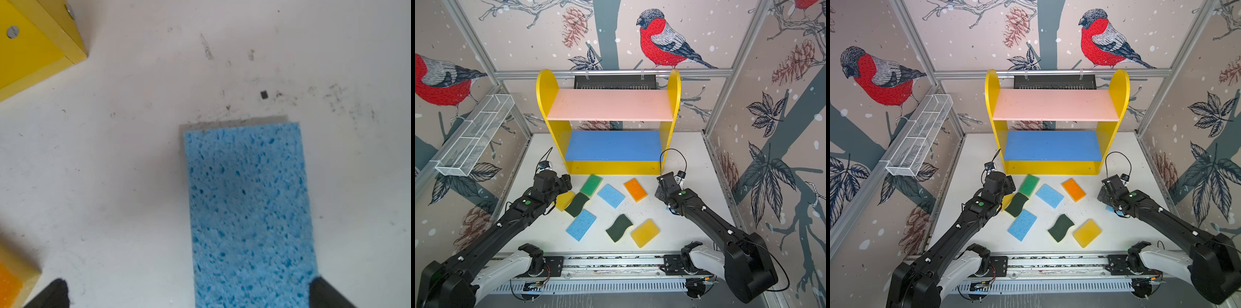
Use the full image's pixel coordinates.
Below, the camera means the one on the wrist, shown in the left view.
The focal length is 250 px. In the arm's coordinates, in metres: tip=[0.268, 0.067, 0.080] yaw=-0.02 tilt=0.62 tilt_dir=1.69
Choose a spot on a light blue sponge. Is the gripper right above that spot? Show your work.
Light blue sponge: at (249, 230)
Spot straight below the gripper: (196, 250)
Gap right in the picture ≈ 0.034 m
Gap up in the picture ≈ 0.012 m
Picture right, in the arm's axes = (cos(yaw), sin(yaw)) = (cos(-0.02), sin(-0.02)) = (1.000, -0.020)
Picture up, in the arm's axes = (-sin(yaw), cos(yaw)) = (0.020, 1.000)
Move = gap right × picture right + gap up × picture up = 0.034 × (1.000, -0.020) + 0.012 × (0.020, 1.000) = (0.034, 0.011) m
Target = tip + move = (0.268, 0.067) + (0.034, 0.011) = (0.302, 0.078) m
Distance to move = √(0.034² + 0.011²) = 0.036 m
Lined up (within 0.02 m)? 0.036 ≥ 0.02, so no
